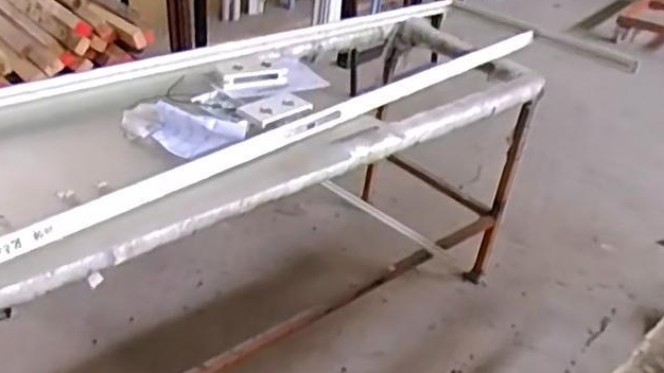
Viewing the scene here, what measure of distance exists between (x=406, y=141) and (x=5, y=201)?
951mm

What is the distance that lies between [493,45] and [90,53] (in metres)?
1.350

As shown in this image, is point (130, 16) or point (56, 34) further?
point (130, 16)

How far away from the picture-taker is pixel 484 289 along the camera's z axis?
2643 millimetres

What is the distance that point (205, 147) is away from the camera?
1610 mm

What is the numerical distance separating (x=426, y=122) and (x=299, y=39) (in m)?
0.651

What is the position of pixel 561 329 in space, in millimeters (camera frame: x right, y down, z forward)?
(812, 511, 2497)

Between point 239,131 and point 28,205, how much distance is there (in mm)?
508

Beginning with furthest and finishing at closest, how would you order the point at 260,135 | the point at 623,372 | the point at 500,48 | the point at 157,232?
the point at 500,48 > the point at 260,135 > the point at 157,232 > the point at 623,372

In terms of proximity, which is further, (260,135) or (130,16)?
(130,16)

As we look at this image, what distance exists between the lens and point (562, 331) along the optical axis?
2489 millimetres

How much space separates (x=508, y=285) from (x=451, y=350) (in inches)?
18.23

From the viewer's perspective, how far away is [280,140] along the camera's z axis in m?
1.629

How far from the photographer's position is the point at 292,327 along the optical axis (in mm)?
1955

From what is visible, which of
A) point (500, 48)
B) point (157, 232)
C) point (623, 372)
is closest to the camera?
point (623, 372)

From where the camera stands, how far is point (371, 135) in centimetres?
174.7

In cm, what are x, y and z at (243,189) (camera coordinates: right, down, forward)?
(-19.4, 0.7, 148.4)

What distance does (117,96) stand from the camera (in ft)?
6.090

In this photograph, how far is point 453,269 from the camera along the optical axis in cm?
272.5

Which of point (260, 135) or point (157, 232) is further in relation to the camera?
point (260, 135)

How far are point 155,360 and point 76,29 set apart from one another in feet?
3.725

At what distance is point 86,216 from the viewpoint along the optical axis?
125.9cm

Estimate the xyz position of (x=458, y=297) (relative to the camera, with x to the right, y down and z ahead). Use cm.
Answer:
(46.3, 41.3, 257.5)
